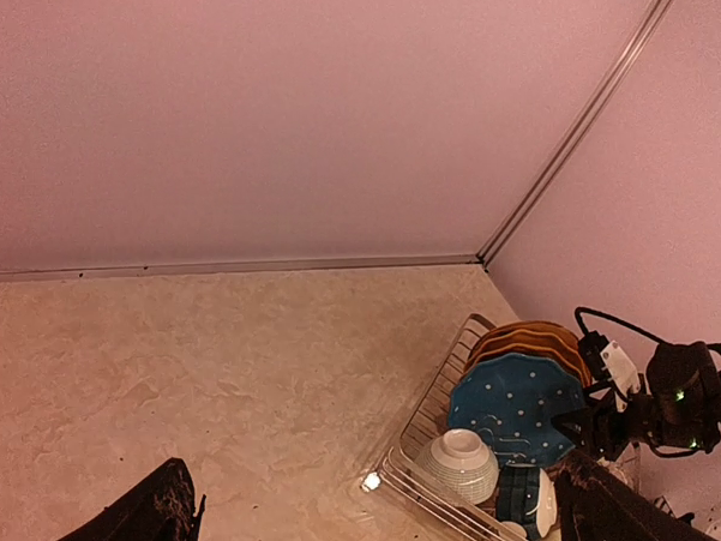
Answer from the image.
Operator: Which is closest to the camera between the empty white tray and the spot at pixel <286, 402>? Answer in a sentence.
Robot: I can't see the empty white tray here.
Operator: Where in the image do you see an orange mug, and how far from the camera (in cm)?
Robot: This image doesn't seem to have an orange mug in it.
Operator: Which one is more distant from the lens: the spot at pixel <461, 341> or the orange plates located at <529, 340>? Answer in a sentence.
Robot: That's the spot at pixel <461, 341>.
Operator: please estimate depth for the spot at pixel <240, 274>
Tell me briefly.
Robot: 66.1 cm from the camera.
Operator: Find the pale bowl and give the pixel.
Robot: <462, 461>
